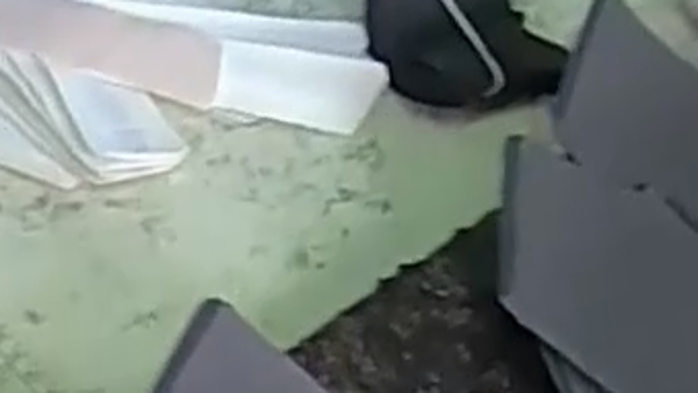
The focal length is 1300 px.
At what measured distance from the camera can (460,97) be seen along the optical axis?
0.515 meters

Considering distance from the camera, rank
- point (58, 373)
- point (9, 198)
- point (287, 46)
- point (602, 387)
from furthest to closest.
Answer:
point (287, 46) > point (9, 198) > point (58, 373) > point (602, 387)

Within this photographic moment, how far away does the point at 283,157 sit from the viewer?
1.654 ft

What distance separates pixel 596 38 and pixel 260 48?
0.476 ft

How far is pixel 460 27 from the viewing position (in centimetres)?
53.2

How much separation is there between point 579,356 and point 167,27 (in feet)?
0.774

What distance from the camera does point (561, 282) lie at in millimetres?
410

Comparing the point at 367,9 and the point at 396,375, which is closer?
the point at 396,375

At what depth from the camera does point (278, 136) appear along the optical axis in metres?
0.510

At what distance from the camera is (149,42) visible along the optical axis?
534 millimetres

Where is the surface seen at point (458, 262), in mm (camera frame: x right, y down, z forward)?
(38, 23, 449)

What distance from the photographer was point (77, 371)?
0.436 m

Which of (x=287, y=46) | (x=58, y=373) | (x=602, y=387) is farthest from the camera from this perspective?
(x=287, y=46)

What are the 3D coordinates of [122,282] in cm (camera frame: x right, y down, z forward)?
(-7.9, 3.0, 46.0)

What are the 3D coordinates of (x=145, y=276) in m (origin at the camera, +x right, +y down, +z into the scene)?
(-0.072, 0.028, 0.463)

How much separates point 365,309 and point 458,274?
0.037 meters

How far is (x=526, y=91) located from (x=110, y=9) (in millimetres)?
176

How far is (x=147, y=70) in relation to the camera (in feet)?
1.719

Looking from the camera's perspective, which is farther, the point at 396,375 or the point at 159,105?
the point at 159,105

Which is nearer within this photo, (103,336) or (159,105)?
(103,336)

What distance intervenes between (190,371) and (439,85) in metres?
0.215

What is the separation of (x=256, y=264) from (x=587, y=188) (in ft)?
0.406

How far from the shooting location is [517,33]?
0.536 m
